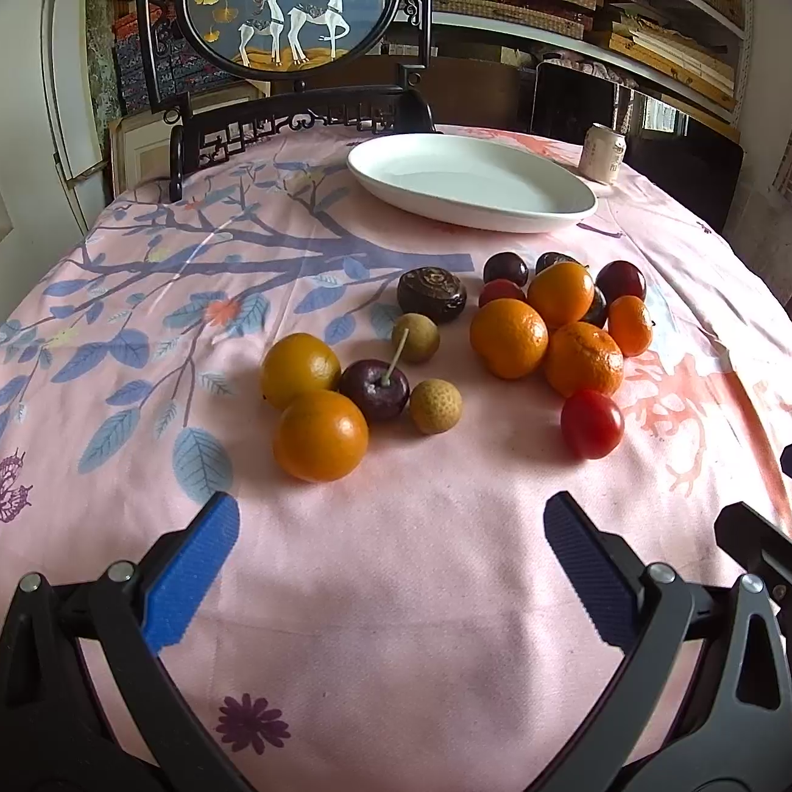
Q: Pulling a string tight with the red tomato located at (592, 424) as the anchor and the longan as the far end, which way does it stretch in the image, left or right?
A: left
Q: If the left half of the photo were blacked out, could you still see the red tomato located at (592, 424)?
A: yes
